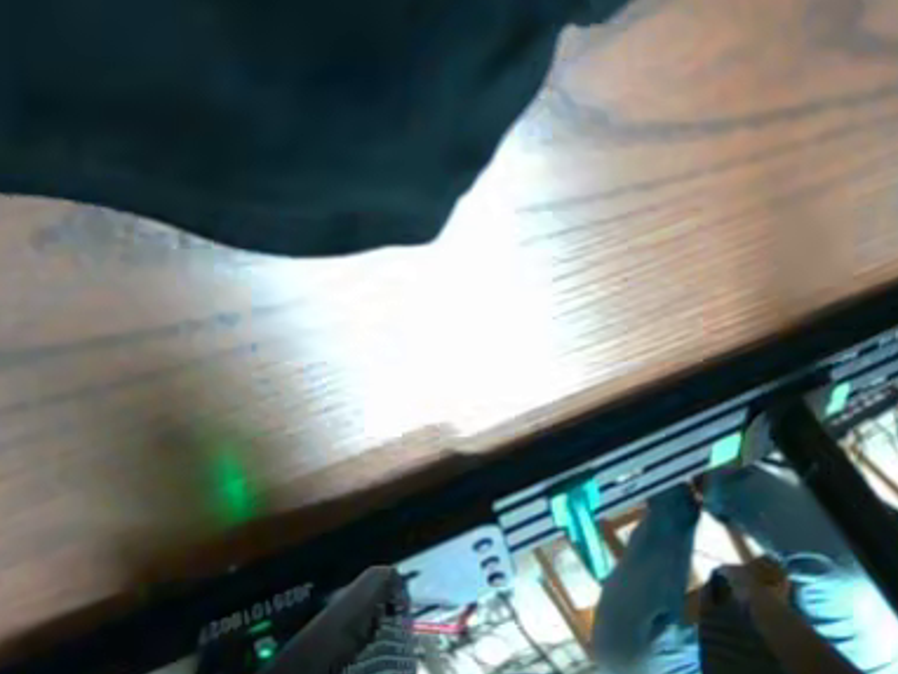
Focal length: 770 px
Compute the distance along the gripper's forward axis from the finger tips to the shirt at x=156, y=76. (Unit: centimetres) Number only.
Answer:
9
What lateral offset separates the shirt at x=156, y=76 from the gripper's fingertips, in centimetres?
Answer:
left 8
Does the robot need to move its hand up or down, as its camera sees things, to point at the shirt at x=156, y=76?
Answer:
up
